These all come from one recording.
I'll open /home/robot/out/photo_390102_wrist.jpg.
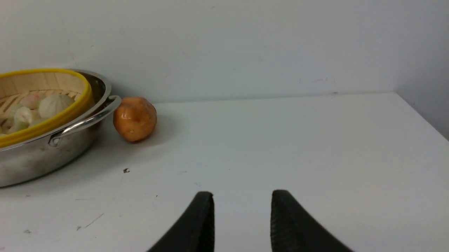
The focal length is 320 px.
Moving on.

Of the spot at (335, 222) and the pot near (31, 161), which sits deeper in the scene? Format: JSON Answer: {"estimate": "pot near (31, 161)"}
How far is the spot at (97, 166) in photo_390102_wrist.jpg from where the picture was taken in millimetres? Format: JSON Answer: {"estimate_mm": 415}
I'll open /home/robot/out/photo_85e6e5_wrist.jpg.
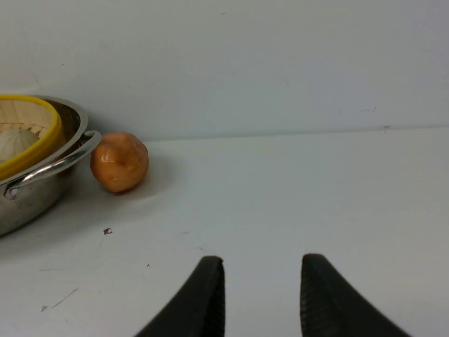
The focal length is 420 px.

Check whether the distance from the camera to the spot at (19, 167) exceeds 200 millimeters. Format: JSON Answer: {"estimate": true}
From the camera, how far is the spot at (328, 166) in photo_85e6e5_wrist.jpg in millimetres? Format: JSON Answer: {"estimate_mm": 474}
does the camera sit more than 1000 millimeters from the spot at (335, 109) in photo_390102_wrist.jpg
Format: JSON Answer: {"estimate": false}
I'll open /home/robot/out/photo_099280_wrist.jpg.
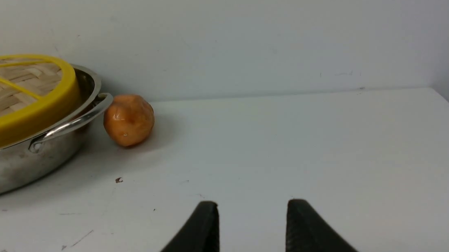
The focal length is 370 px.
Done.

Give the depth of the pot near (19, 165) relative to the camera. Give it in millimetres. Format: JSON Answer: {"estimate_mm": 384}
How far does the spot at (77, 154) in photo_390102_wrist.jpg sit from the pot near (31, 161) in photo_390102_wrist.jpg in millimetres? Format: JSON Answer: {"estimate_mm": 63}
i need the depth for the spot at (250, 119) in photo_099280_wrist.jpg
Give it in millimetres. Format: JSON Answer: {"estimate_mm": 501}
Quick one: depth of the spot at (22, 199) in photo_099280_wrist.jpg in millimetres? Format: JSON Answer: {"estimate_mm": 396}
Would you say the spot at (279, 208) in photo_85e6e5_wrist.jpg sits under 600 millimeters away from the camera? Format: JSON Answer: {"estimate": true}
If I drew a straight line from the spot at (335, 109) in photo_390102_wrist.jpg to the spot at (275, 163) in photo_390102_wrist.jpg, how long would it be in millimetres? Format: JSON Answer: {"estimate_mm": 171}
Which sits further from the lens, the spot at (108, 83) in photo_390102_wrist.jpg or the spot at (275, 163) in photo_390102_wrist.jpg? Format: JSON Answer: {"estimate": "spot at (108, 83) in photo_390102_wrist.jpg"}
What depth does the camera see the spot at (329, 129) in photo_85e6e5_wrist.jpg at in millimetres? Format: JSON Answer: {"estimate_mm": 555}
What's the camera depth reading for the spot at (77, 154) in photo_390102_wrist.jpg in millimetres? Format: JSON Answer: {"estimate_mm": 426}
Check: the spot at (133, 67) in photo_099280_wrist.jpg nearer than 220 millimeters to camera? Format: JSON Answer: {"estimate": false}
